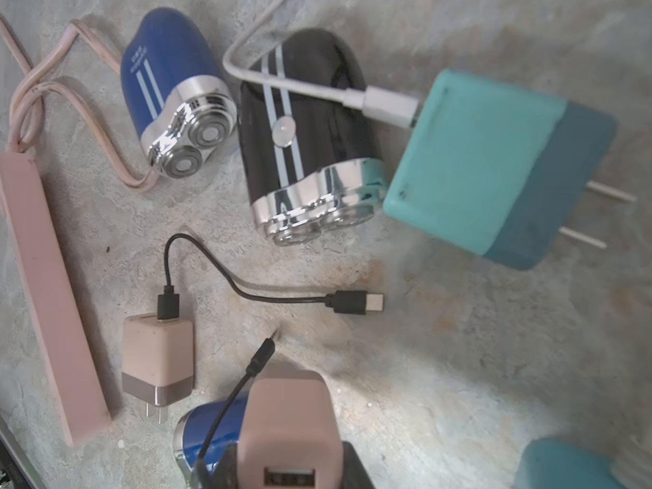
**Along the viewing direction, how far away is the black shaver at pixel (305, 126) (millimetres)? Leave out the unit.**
119

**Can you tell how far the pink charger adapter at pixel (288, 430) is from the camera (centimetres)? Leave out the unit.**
7.4

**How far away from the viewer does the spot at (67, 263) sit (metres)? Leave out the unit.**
0.255

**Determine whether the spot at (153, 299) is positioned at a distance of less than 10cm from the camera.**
no

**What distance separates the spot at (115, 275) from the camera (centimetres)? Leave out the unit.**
22.5

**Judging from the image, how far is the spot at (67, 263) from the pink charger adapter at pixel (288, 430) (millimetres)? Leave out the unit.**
286

